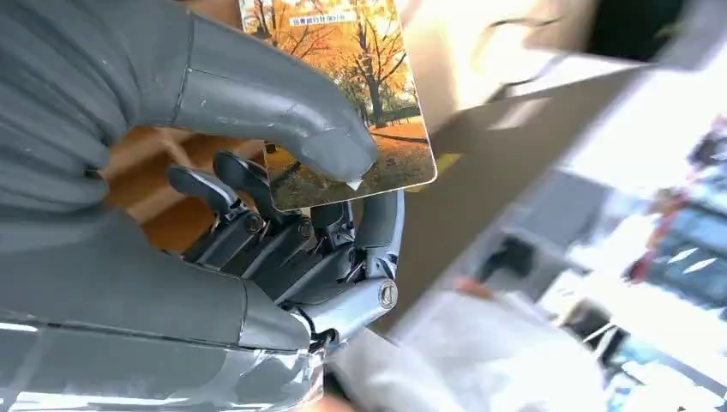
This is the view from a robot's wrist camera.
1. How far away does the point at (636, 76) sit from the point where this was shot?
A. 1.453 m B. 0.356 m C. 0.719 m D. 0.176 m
B.
